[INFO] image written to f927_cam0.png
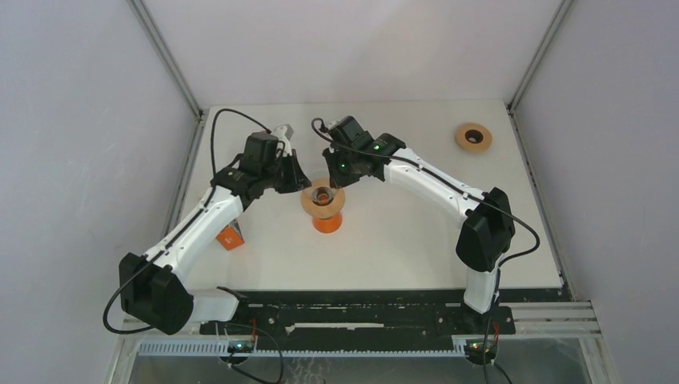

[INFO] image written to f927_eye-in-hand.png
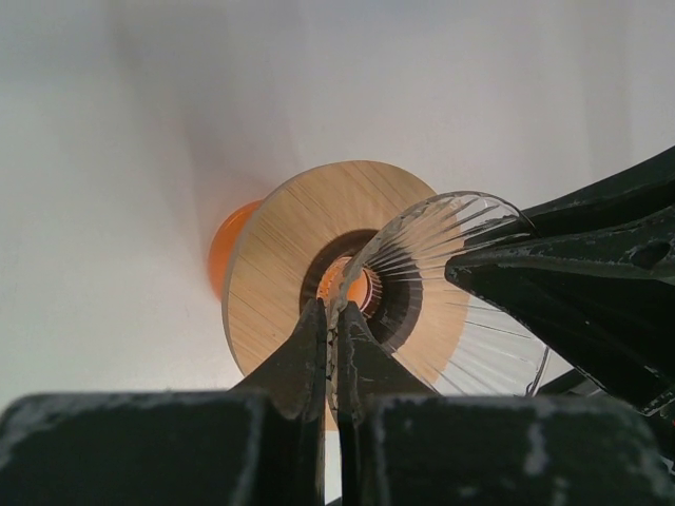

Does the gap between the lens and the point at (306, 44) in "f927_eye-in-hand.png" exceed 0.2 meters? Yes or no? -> Yes.
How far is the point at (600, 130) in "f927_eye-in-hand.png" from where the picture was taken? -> Approximately 0.476 meters.
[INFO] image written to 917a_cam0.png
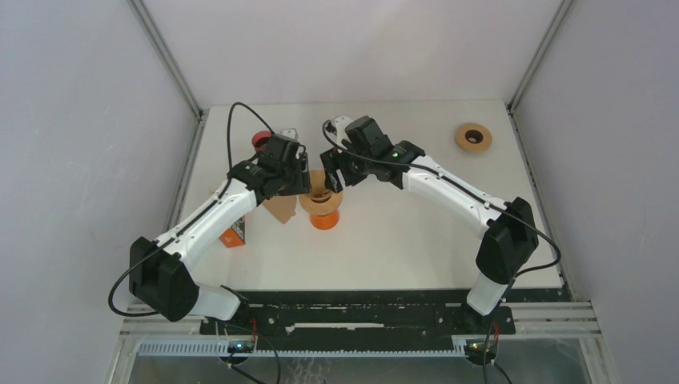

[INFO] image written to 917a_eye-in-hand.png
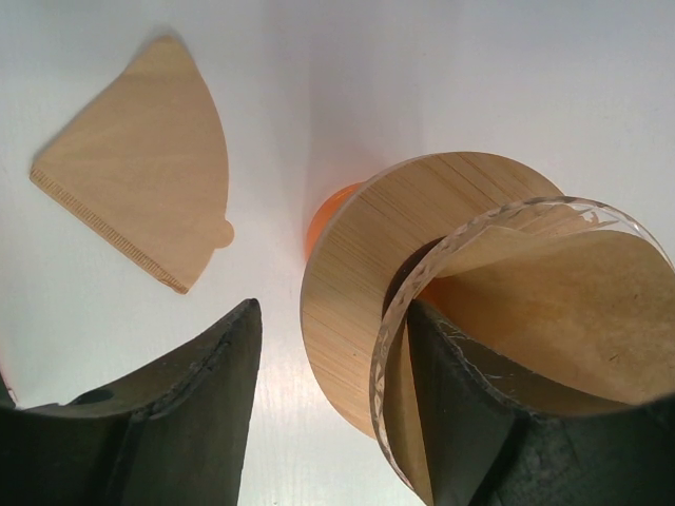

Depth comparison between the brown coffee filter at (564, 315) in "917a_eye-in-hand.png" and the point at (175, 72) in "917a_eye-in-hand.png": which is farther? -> The point at (175, 72) in "917a_eye-in-hand.png".
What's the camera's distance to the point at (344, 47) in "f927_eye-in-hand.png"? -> Approximately 0.335 meters.
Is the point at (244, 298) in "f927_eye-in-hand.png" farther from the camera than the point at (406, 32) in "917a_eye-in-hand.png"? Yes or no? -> No.
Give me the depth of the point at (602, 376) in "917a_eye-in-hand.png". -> Approximately 0.135 meters.
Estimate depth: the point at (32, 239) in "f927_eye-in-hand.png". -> Approximately 0.260 meters.
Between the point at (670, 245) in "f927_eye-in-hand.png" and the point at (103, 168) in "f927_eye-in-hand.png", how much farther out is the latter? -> Approximately 0.166 meters.
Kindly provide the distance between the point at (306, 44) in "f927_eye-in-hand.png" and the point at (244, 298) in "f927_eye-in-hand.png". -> Approximately 0.221 meters.
